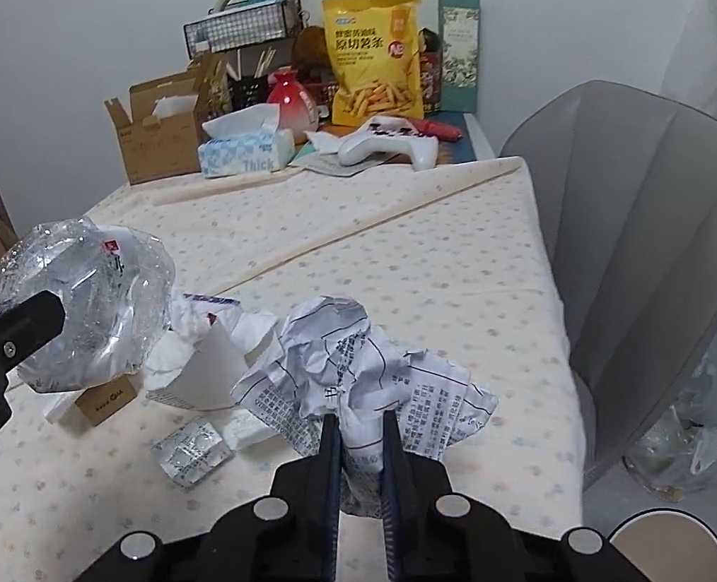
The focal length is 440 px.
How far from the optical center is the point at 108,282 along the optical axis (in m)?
0.163

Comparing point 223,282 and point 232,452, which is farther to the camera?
point 223,282

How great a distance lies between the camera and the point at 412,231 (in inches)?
18.89

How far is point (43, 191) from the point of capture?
1.330 meters

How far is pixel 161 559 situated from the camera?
0.058 m

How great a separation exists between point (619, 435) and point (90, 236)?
62.3 centimetres

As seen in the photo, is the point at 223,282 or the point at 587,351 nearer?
the point at 223,282

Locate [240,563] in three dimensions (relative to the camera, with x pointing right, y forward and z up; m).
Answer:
(-0.019, 0.058, -0.044)

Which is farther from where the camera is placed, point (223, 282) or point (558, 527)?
point (223, 282)

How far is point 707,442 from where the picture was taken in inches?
27.95

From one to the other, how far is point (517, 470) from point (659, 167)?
0.524 meters

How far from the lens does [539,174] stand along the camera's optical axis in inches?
26.36

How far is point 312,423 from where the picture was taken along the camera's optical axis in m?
0.132

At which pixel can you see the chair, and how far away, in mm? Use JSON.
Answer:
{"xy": [645, 224], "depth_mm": 526}

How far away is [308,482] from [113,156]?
144.5cm

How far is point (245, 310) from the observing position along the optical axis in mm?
382

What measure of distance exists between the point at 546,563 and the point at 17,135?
1870 mm

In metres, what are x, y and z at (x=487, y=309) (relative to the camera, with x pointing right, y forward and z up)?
(0.110, 0.359, -0.015)
